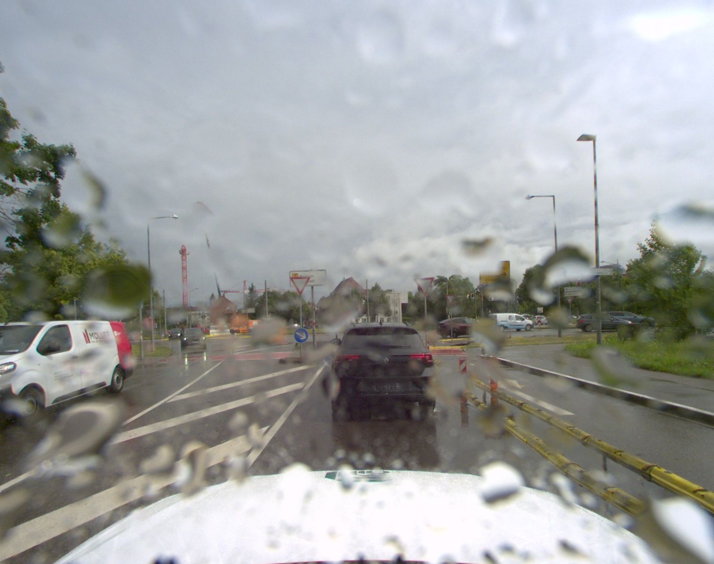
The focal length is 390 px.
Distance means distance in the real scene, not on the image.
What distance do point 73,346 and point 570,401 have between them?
9796 mm

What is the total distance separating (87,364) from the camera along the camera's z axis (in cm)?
854

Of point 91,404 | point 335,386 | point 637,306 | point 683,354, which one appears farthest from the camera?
point 637,306

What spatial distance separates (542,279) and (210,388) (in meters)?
16.1

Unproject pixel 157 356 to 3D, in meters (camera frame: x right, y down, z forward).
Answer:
(-12.49, 4.61, 24.04)

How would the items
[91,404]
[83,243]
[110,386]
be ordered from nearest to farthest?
1. [91,404]
2. [110,386]
3. [83,243]

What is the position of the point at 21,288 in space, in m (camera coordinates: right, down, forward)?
(-28.37, 0.65, 32.90)

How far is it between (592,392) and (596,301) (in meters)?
73.9

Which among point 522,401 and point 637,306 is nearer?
point 522,401

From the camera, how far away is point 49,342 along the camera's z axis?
7.68 metres

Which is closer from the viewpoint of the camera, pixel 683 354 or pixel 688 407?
pixel 688 407

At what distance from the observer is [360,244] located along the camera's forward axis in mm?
20070

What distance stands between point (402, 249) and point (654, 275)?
1317cm

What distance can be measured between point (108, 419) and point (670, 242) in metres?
23.9

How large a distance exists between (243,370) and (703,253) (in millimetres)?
21538

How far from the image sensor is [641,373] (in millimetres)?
9431

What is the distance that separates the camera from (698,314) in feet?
57.2

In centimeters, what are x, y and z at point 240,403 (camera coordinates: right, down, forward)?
(-230, 234, 747)

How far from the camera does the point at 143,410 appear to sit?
24.6 feet

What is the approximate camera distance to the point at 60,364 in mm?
7608

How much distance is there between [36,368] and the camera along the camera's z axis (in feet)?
22.8

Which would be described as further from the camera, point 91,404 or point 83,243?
point 83,243

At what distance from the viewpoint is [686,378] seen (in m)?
8.35
